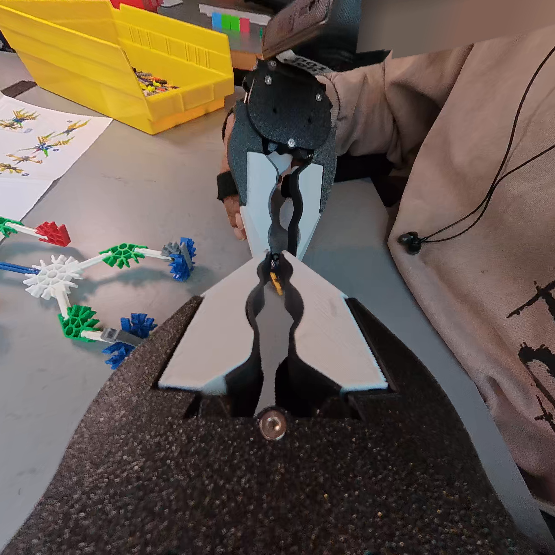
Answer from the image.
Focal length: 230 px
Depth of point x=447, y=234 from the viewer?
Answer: Approximately 8.7 inches
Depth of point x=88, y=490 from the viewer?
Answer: Approximately 1.7 inches
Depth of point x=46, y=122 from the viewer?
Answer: Approximately 13.6 inches
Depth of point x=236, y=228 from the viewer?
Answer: Approximately 9.1 inches
